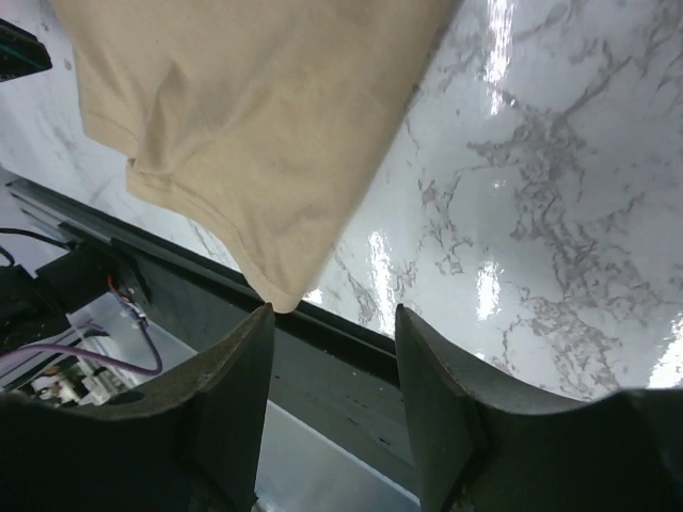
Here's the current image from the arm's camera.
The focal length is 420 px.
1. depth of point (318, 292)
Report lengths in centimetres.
24.5 centimeters
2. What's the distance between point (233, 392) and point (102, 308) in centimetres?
71.4 centimeters
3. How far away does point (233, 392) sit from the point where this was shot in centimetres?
9.0 centimeters
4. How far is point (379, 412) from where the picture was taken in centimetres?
27.2 centimeters
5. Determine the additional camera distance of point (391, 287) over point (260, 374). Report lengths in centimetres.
8.0 centimeters
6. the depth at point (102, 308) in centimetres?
69.5 centimeters
